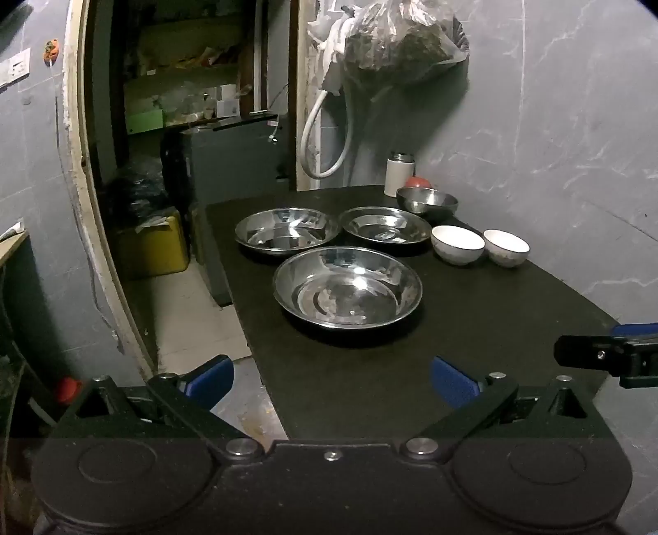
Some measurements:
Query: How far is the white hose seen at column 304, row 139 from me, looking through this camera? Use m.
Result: Around 0.779 m.
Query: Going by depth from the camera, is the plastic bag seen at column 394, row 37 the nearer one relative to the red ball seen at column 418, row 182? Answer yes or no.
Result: Yes.
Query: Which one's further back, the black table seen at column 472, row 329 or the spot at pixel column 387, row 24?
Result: The spot at pixel column 387, row 24.
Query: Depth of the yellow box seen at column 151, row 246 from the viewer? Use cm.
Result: Around 160.7 cm.
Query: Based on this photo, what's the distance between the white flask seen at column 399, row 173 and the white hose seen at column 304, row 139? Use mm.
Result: Around 283 mm.
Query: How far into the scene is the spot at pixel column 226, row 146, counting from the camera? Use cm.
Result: Around 111.5 cm.
